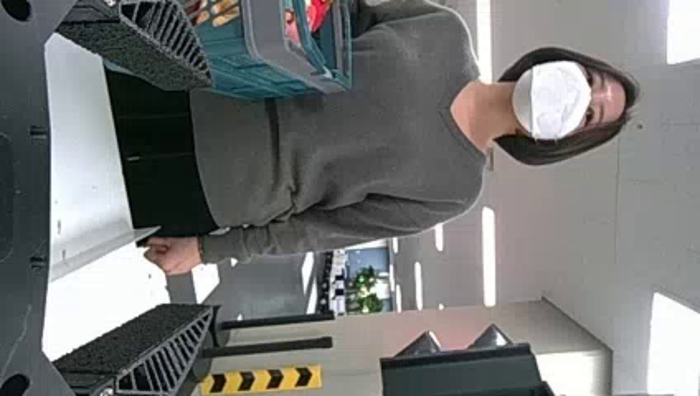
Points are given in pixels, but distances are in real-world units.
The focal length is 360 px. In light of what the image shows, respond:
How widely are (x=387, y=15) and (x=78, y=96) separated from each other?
0.62 m

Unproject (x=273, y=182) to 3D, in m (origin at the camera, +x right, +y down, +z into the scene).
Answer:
(-0.162, -0.030, 0.756)

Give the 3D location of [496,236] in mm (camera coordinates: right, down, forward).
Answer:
(1685, 468, 4127)

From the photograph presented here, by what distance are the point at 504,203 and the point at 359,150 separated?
11.637ft

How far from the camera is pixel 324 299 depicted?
8711 millimetres

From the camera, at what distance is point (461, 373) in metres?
1.69

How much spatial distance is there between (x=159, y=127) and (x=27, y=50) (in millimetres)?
740

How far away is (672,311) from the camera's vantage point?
1.89 metres

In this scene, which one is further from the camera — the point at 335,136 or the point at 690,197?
the point at 690,197

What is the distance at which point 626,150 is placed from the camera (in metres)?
2.13

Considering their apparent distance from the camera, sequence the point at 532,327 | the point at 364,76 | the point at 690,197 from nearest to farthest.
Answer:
the point at 364,76 → the point at 690,197 → the point at 532,327

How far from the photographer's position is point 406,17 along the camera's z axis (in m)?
0.80

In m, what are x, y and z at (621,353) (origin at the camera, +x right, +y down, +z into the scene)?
(1.756, 1.022, 2.295)

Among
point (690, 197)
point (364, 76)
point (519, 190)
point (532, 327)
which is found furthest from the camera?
point (519, 190)

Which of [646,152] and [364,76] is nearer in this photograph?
[364,76]

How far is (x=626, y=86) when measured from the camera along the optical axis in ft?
2.35

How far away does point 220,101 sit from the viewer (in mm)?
740

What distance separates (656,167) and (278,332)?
111.21 inches

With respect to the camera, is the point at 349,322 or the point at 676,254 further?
the point at 349,322

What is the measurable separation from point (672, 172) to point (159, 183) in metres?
2.34

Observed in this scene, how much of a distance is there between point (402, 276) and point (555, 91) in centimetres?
874.1

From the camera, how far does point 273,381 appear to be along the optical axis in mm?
2352

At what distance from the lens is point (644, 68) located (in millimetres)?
1964
